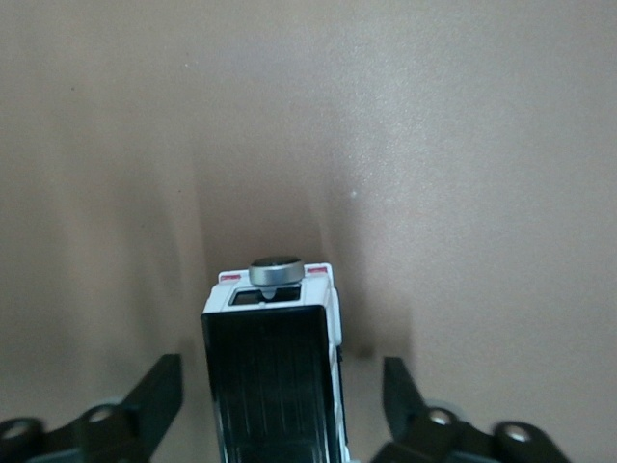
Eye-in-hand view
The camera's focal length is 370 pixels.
The spot at (502, 377) appears at a camera distance of 17.8 cm.
Measured point to point, the spot at (569, 196) and the spot at (174, 22) are 19.4 cm apart.
Compared with the spot at (303, 275), the spot at (103, 141) is farther from the lens by 2.6 cm.
The camera is separated from the spot at (491, 55) by 16.2 cm.
The depth of the spot at (569, 196) is 16.8 cm.
The segment joining the spot at (480, 104) and the spot at (491, 55) has a length of 2.1 cm.
In the real scene, the spot at (502, 377) and the spot at (303, 275) are separated by 11.4 cm, point to point.
